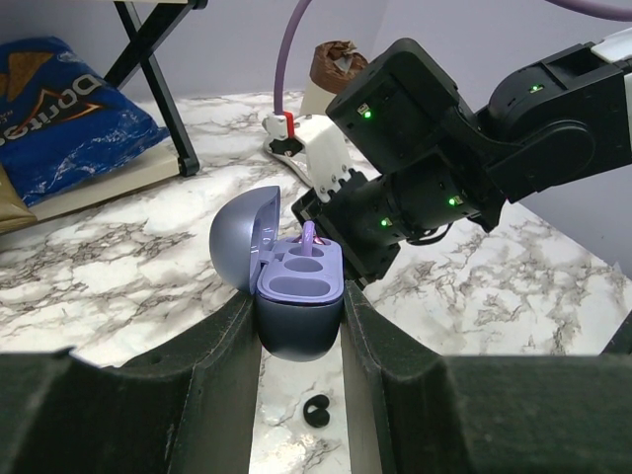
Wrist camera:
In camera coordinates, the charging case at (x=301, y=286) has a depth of 121mm.
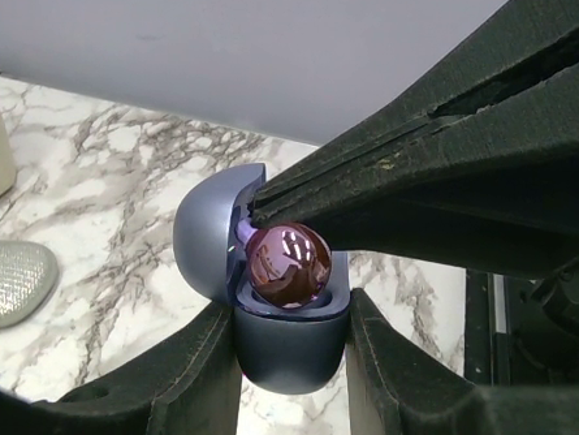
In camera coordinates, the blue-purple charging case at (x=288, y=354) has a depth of 94mm.
